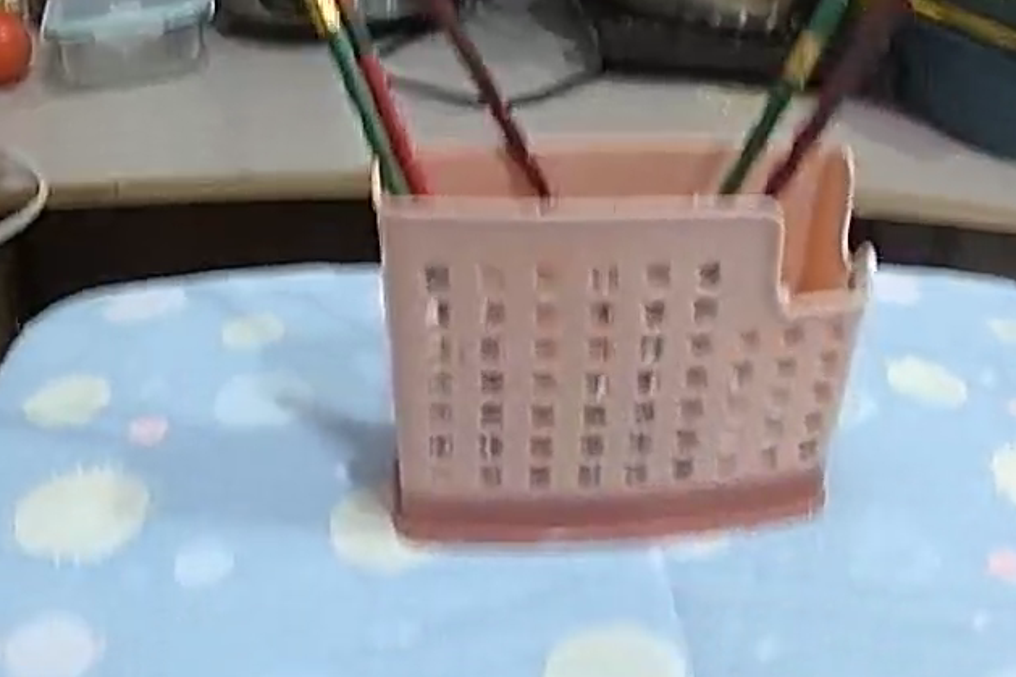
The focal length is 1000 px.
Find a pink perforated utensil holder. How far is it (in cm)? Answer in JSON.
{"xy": [608, 372], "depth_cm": 35.2}
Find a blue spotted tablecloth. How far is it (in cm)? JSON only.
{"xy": [971, 582], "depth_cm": 36.7}
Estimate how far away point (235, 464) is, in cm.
44.8
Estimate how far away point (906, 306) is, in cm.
55.2
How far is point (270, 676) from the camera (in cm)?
35.1
